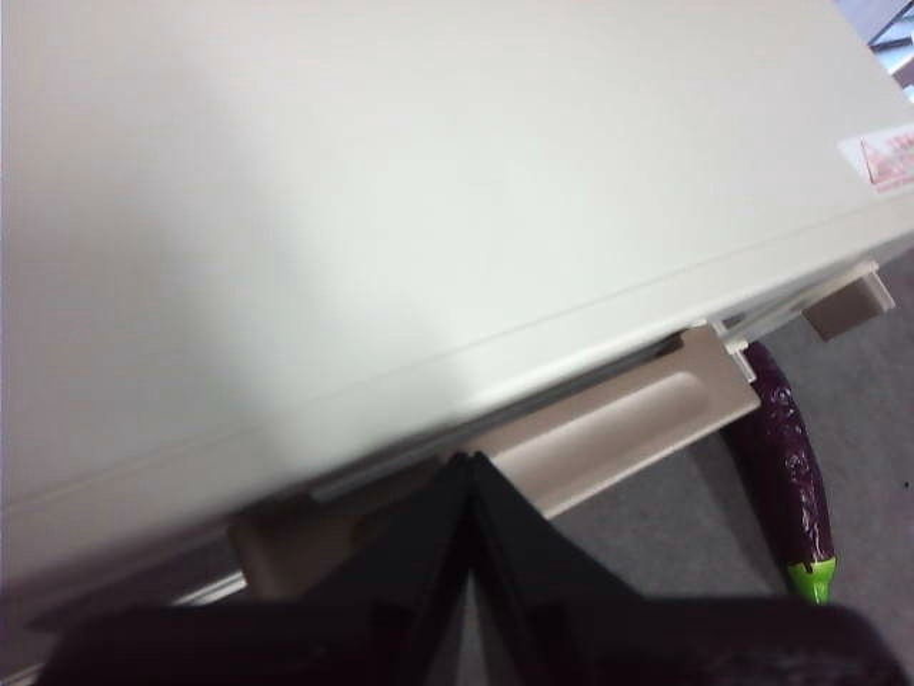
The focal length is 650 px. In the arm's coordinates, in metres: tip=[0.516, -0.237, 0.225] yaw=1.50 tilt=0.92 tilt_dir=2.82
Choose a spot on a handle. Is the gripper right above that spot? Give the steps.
Handle: at (613, 428)
Going straight down, the gripper lands at: (473, 499)
Gap right in the picture ≈ 0.038 m
Gap up in the picture ≈ 0.023 m
Picture right, in the arm's axes = (cos(yaw), sin(yaw)) = (cos(1.50), sin(1.50)) = (0.071, 0.997)
Picture up, in the arm's axes = (-sin(yaw), cos(yaw)) = (-0.997, 0.071)
Move = gap right × picture right + gap up × picture up = 0.038 × (0.071, 0.997) + 0.023 × (-0.997, 0.071) = (-0.020, 0.040) m
Goal = tip + move = (0.516, -0.237) + (-0.020, 0.040) = (0.496, -0.197) m
Distance to move = √((-0.020)² + 0.040²) = 0.045 m
Lined up (within 0.02 m)? 0.045 ≥ 0.02, so no
